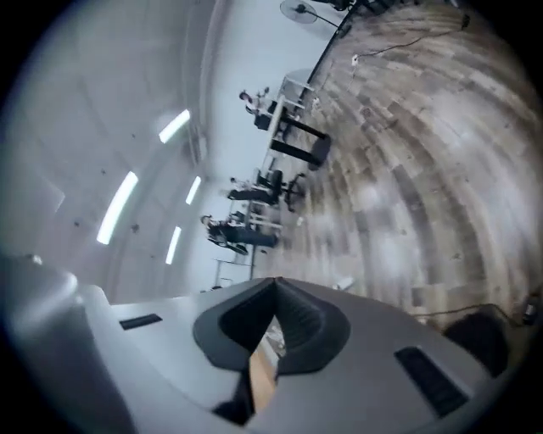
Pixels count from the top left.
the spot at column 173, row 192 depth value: 382 centimetres
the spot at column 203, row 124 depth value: 369 centimetres
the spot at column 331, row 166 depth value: 134 centimetres
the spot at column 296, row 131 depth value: 281 centimetres
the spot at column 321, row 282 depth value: 113 centimetres
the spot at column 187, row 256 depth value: 431 centimetres
